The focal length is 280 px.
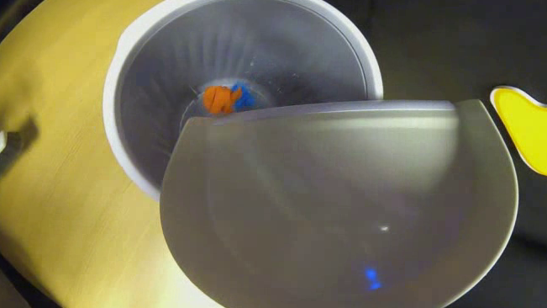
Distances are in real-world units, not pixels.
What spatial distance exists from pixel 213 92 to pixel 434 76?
250 mm

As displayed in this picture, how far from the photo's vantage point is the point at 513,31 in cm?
12.9

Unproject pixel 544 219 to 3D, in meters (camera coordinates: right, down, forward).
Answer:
(0.408, 0.097, 0.243)

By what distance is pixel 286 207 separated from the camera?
0.174 metres

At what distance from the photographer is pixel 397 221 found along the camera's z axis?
0.486 ft

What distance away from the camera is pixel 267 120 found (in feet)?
0.627

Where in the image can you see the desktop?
[44,161]

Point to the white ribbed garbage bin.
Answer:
[154, 111]

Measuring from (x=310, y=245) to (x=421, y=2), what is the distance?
25.0 centimetres

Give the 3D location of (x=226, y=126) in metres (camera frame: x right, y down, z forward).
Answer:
(-0.036, -0.024, 0.201)

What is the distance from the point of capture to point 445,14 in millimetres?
174

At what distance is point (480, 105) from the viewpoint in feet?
0.454

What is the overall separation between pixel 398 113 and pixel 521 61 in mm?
138

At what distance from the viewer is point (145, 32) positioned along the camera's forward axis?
190mm

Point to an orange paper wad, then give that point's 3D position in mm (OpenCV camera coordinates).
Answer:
[216, 99], at (-66, -70, 295)

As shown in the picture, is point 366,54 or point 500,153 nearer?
point 500,153

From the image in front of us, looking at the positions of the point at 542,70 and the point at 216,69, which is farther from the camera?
the point at 216,69

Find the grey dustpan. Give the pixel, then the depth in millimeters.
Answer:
(338, 212), 164 millimeters

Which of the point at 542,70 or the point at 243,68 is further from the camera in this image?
the point at 243,68

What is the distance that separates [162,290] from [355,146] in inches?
17.19

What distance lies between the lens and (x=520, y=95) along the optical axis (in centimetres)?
17.0
